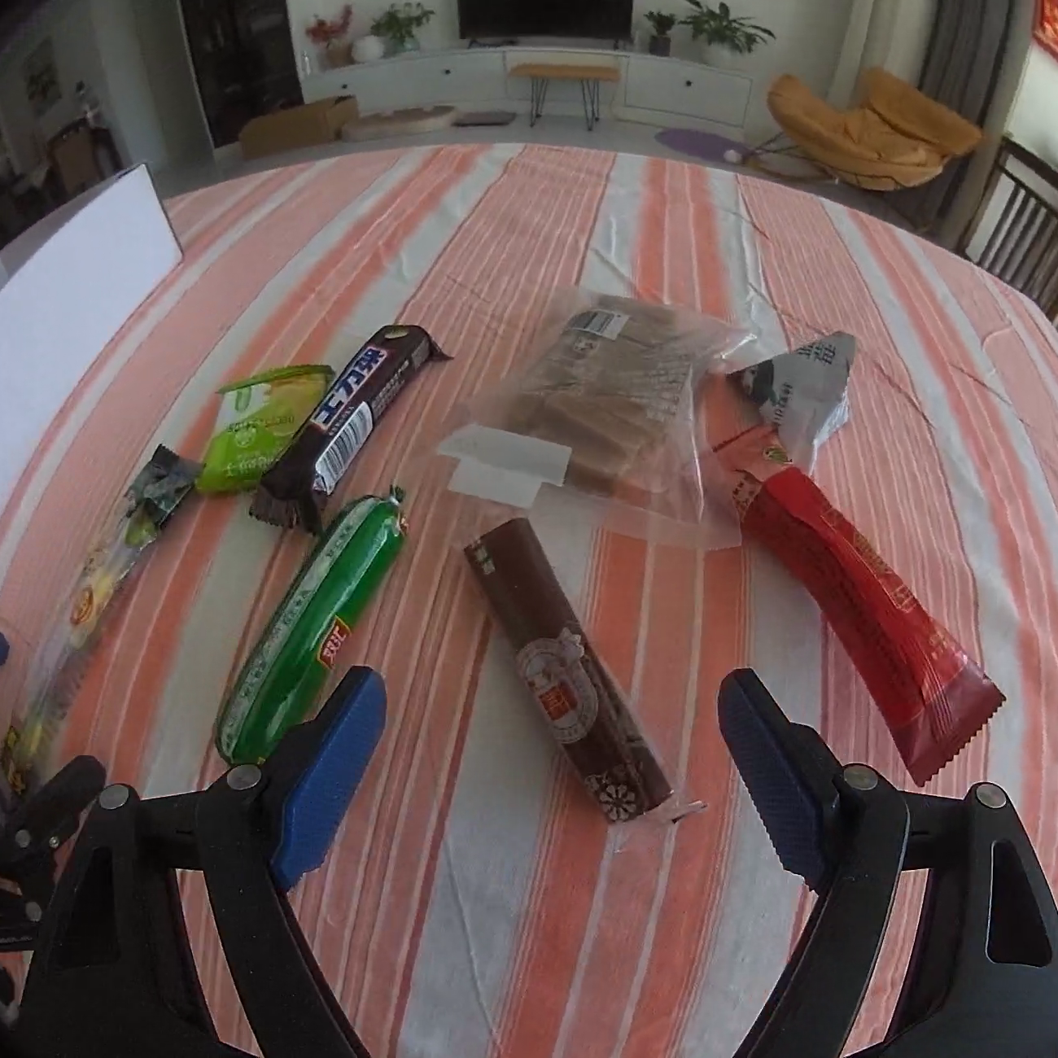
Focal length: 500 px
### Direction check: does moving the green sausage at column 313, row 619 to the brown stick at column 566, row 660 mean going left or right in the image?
Right.

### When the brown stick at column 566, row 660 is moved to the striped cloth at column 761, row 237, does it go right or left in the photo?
Right.

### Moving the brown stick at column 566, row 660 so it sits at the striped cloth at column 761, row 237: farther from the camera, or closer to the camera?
Farther.

